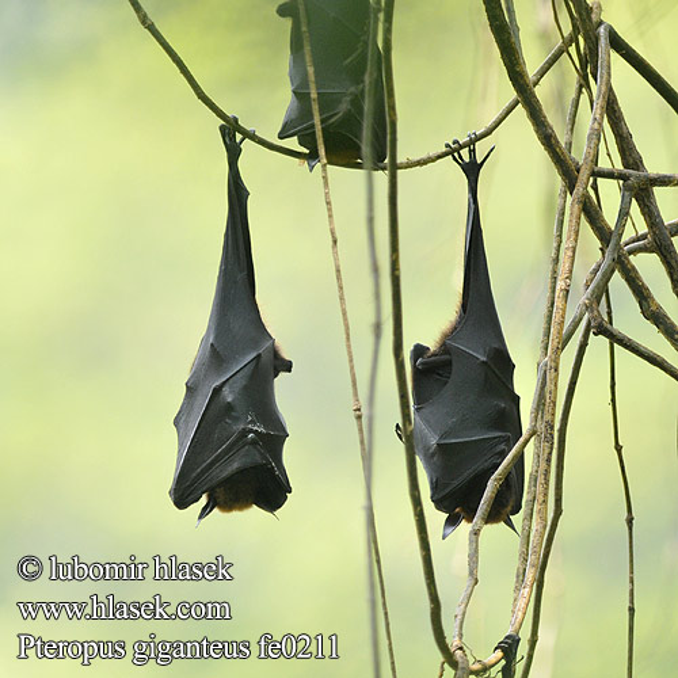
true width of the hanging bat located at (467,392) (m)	0.1
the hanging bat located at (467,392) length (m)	0.3
